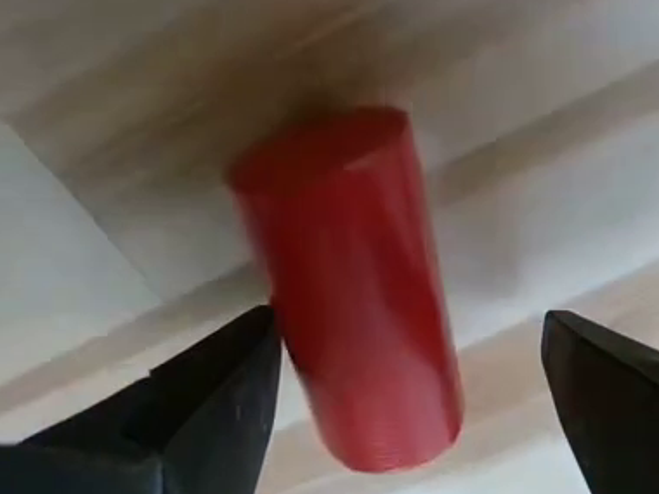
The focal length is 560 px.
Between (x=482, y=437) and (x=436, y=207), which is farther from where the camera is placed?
(x=482, y=437)

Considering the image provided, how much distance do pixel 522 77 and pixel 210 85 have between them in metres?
0.05

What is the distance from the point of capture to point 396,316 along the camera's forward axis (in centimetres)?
9.2

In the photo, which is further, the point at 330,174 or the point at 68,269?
the point at 68,269

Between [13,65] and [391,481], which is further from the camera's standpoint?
[391,481]

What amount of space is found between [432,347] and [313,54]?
0.05 metres

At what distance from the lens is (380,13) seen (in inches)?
3.45

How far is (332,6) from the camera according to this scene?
87mm

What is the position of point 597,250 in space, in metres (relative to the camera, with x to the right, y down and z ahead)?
(0.056, 0.001, 0.113)

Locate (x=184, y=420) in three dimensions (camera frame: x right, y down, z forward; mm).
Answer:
(-16, 19, 64)

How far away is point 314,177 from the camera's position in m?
0.08

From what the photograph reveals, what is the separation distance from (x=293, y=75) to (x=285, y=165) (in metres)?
0.02

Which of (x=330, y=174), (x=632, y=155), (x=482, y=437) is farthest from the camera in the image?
(x=482, y=437)

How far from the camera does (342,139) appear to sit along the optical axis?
87 millimetres

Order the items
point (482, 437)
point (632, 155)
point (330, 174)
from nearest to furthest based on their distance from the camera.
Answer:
point (330, 174) < point (632, 155) < point (482, 437)

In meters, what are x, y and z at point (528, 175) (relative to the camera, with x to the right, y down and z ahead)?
(0.037, -0.013, 0.103)

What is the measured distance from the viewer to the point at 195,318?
0.12 meters

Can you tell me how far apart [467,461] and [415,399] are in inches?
2.21

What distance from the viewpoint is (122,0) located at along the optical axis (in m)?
0.09

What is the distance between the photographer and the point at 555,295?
118 millimetres

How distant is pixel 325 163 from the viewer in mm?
84
